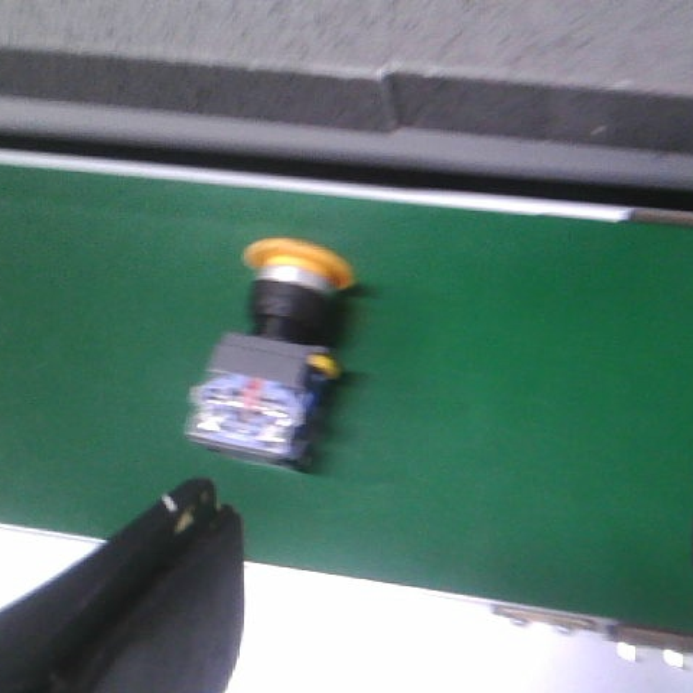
* **the green tray seen at (546, 367) distance from fingertips:** 5.9 in
